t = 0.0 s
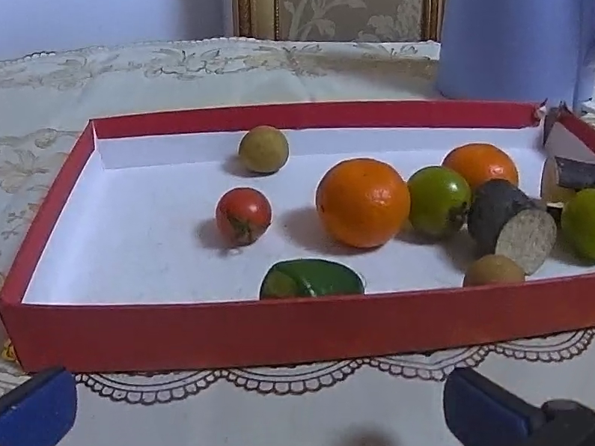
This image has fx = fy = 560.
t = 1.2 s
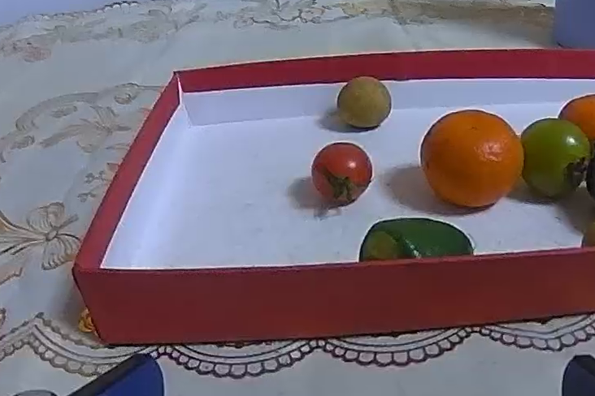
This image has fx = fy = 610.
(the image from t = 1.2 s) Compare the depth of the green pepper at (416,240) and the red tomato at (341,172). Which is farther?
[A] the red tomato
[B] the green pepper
A
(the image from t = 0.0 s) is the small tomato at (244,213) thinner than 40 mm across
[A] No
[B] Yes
B
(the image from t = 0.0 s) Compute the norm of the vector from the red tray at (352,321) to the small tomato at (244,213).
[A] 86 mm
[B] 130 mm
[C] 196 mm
A
